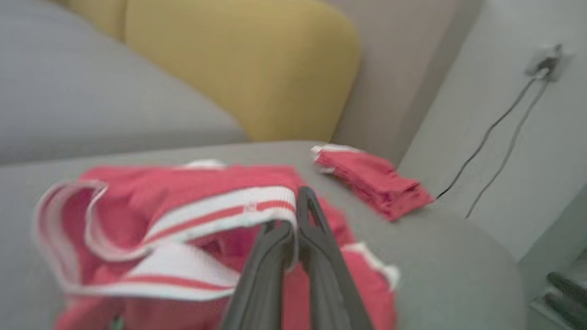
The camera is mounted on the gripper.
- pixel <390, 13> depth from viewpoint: 29.2 inches.
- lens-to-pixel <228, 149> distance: 16.5 inches.
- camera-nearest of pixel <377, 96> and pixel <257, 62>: Pixel <257, 62>.
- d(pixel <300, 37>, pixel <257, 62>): 5.1 inches.
